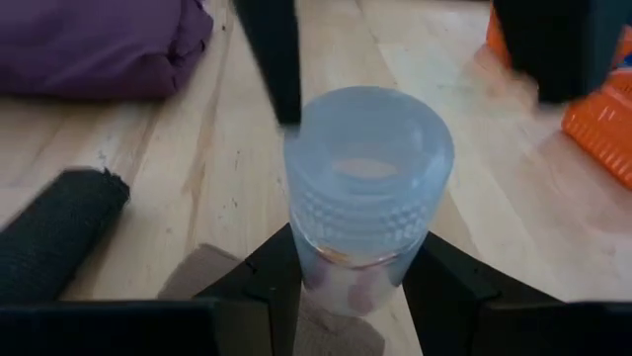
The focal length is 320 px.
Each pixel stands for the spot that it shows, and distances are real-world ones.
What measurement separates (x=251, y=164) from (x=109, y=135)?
0.384ft

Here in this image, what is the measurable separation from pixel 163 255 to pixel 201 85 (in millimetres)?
187

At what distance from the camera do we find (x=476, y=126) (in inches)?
12.46

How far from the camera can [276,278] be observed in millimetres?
67

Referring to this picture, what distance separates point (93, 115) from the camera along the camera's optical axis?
0.874 ft

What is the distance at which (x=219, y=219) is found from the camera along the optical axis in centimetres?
21.1

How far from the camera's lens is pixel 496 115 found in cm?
33.3

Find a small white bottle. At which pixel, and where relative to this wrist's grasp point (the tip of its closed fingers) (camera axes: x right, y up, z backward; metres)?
[365, 193], offset (-0.001, 0.016, 0.046)

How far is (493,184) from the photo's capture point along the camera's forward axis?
261 millimetres

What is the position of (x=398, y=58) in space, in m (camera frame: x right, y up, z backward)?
(0.101, 0.154, -0.399)

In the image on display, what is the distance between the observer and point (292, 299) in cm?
8.2

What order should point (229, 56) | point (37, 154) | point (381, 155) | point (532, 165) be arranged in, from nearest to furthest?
point (381, 155) < point (37, 154) < point (532, 165) < point (229, 56)

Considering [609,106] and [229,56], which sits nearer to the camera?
[609,106]

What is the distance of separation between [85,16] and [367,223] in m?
0.307

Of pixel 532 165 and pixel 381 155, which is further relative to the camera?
pixel 532 165

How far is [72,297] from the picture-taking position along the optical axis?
0.552 feet

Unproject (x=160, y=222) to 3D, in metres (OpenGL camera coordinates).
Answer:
(-0.101, -0.026, -0.204)

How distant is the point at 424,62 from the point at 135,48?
319 mm
